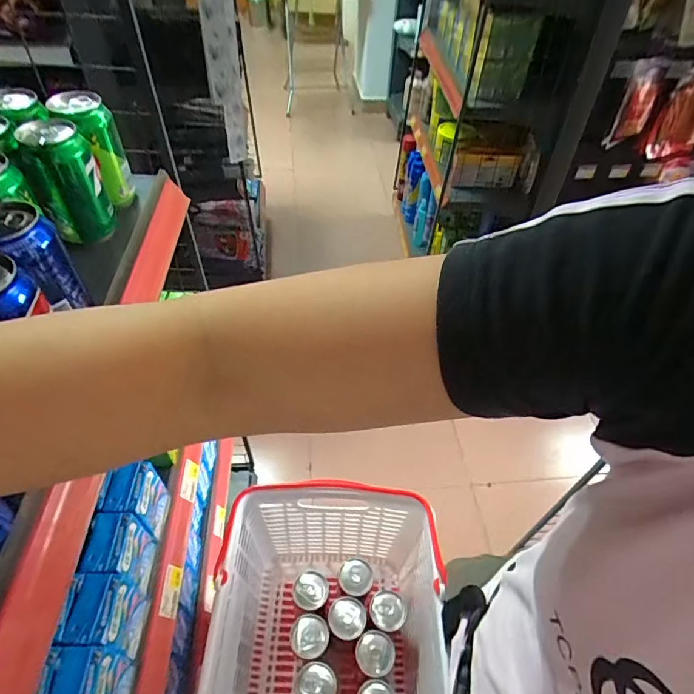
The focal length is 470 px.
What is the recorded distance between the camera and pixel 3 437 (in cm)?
18.0

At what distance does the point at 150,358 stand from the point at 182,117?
199.8 centimetres

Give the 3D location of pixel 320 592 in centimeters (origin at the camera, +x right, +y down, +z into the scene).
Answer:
(-4.0, 36.5, 69.4)

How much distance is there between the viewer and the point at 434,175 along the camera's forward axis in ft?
6.632

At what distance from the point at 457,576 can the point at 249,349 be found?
557mm

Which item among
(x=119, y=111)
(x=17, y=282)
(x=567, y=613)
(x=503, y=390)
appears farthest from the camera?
(x=119, y=111)

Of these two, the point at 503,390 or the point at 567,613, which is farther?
the point at 567,613

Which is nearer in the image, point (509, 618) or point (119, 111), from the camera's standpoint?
point (509, 618)

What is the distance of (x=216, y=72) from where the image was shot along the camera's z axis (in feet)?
4.617

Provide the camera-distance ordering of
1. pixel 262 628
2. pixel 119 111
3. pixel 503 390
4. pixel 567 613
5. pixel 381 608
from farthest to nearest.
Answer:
pixel 262 628 > pixel 381 608 > pixel 119 111 > pixel 567 613 > pixel 503 390

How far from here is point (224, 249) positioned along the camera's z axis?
2.123 m

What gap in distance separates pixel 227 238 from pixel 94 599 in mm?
1788

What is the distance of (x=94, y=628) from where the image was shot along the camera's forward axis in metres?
0.475

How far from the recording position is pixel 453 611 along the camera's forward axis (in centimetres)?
50.6

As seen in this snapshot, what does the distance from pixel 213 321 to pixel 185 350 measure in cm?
1.7

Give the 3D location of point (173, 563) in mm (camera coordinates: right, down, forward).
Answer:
(-233, 291, 630)

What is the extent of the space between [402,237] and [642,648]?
7.846 feet

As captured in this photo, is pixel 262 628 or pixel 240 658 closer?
pixel 240 658

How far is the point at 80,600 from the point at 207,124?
1.757 m

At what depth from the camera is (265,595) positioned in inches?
32.91

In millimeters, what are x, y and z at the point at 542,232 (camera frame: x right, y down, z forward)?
(77, -45, 185)

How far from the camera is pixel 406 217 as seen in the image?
2.322m

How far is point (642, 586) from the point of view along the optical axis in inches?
7.77
